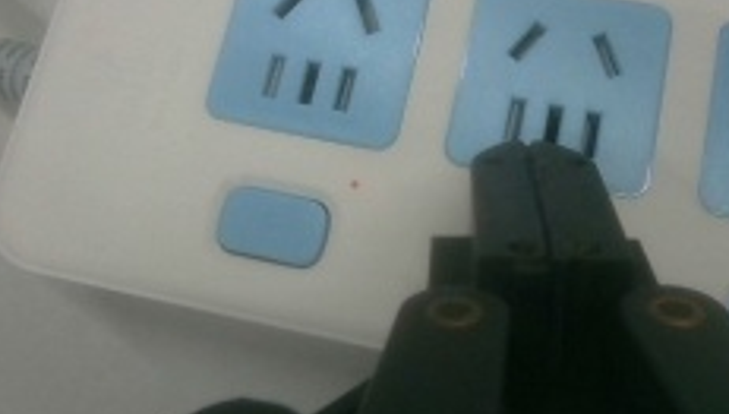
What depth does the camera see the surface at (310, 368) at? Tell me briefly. Estimated at 5.6 inches.
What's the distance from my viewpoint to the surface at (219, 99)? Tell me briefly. Somewhere near 4.8 inches.
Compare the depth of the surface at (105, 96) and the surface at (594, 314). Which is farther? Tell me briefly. The surface at (105, 96) is the more distant one.
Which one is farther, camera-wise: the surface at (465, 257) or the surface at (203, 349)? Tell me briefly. That's the surface at (203, 349).
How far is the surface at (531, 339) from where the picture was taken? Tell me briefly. That's 3.0 inches.
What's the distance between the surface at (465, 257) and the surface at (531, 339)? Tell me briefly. That's roughly 0.5 inches.
